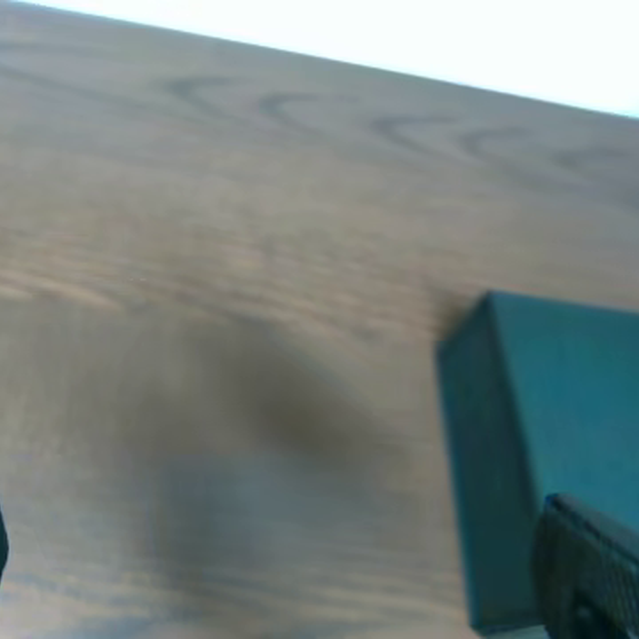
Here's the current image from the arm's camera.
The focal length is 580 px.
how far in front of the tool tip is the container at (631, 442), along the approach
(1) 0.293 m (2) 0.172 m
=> 2
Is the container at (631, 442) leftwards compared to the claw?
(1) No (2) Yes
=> 1
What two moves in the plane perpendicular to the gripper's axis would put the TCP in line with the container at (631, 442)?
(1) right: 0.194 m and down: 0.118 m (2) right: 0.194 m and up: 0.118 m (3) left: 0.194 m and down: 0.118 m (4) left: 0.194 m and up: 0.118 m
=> 1
